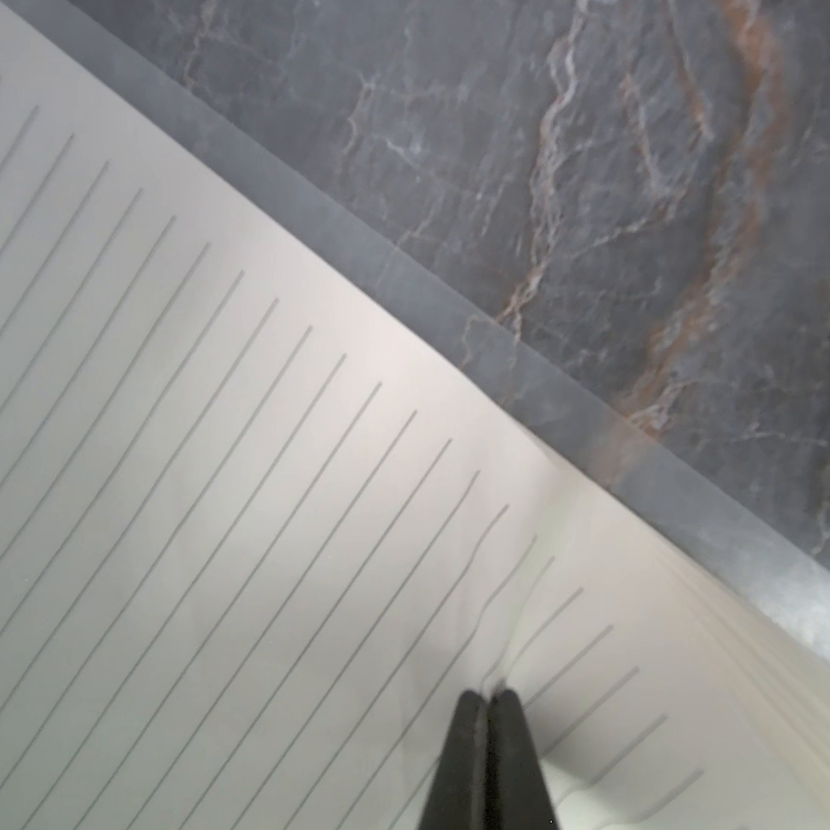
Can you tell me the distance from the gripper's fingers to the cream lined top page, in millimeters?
70 mm.

